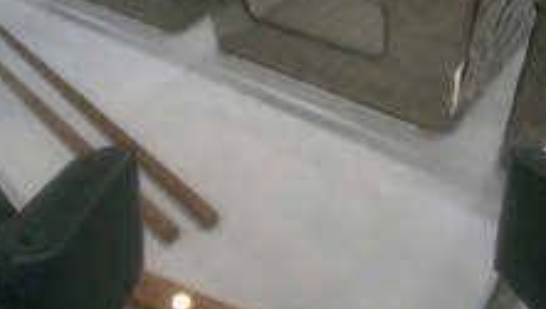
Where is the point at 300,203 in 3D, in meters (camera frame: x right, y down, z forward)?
(0.012, 0.021, 0.230)

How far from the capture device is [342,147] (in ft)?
0.83

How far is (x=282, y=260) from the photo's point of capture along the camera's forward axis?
0.690 feet

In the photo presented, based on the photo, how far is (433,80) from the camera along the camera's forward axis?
23.4 centimetres

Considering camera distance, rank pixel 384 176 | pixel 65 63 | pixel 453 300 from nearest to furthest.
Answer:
1. pixel 453 300
2. pixel 384 176
3. pixel 65 63

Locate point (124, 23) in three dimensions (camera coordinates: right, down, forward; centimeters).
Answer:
(-9.9, -8.8, 35.7)

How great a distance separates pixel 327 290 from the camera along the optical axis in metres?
0.20

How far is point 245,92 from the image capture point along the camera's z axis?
0.29 meters

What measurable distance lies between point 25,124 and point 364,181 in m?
0.18

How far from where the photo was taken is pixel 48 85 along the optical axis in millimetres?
312

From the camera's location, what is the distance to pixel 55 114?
0.29 meters

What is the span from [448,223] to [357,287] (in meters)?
0.05

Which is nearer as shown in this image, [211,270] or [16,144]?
[211,270]

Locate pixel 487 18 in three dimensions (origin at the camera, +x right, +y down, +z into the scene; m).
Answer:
(0.090, -0.057, 0.224)

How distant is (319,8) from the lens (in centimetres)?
33.0

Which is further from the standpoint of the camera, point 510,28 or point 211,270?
point 510,28

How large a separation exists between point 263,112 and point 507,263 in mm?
190

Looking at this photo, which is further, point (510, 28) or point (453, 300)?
point (510, 28)

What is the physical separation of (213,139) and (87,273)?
0.632 ft

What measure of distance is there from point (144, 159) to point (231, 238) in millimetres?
66

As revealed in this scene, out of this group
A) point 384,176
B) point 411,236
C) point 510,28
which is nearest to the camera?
point 411,236

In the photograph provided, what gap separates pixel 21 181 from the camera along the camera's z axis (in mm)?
255

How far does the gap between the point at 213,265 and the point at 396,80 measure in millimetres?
117
